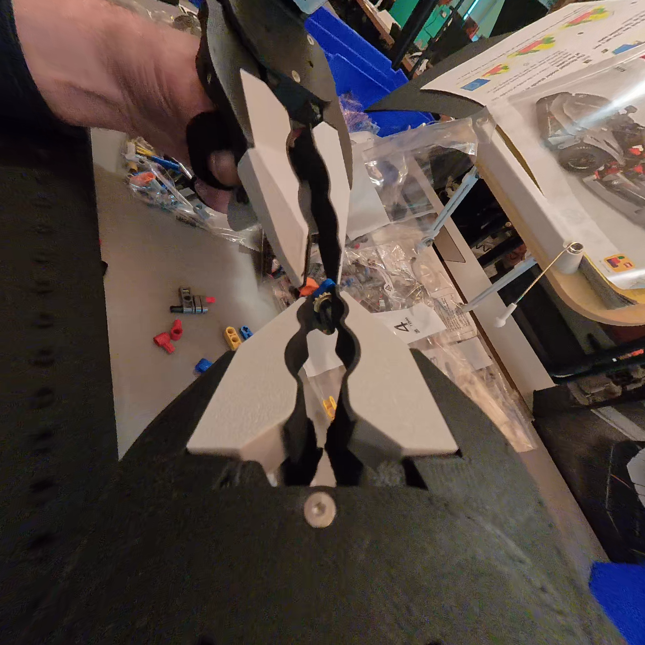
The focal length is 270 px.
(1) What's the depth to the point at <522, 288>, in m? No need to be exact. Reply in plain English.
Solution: The depth of the point at <522, 288> is 1.19 metres.
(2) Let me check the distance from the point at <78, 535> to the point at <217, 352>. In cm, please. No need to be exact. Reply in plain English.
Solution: The point at <217, 352> lies at a distance from the point at <78, 535> of about 12 centimetres.
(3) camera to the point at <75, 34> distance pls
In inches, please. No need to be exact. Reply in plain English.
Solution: Relative to the camera, the point at <75, 34> sits at a depth of 6 inches.
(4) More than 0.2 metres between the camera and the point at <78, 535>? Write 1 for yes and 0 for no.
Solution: 0
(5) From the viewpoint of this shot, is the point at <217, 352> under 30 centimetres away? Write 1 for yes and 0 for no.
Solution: 1
